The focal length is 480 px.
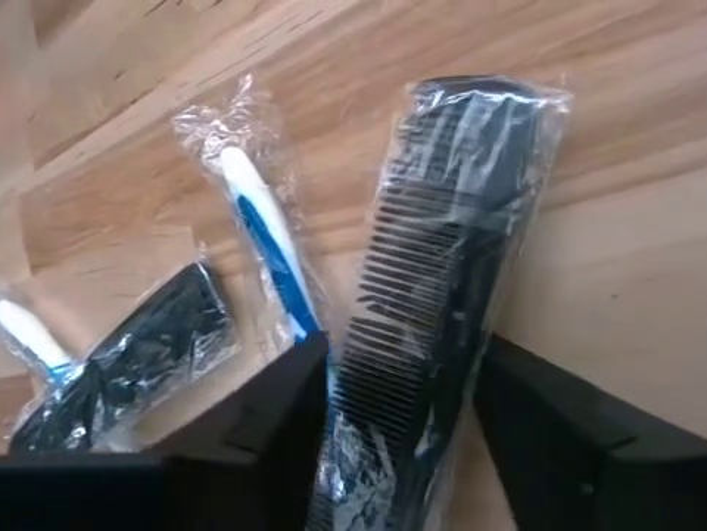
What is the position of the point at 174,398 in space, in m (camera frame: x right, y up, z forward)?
(-0.066, -0.050, 0.177)

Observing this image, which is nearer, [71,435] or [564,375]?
[564,375]

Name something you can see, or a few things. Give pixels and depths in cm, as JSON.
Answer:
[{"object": "wrapped white-blue toothbrush", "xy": [267, 235], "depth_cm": 13.8}]

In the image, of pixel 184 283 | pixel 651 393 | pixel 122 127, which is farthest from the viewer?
pixel 122 127

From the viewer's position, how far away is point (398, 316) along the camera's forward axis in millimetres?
101

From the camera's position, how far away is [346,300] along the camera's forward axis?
0.432ft

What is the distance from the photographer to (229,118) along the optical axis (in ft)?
0.498

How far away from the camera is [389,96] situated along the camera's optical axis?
4.75 inches

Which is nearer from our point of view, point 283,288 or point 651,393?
point 651,393

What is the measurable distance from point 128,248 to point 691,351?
182mm

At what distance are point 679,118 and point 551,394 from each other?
0.059m

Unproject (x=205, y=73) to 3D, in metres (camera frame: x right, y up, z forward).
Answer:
(-0.049, 0.063, 0.156)

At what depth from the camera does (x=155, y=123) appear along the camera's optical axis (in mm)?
172

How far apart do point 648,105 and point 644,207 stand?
0.020m

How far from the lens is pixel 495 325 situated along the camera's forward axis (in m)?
0.110

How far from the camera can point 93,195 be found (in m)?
0.198

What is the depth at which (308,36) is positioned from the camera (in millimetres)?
133

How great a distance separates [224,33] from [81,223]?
108mm
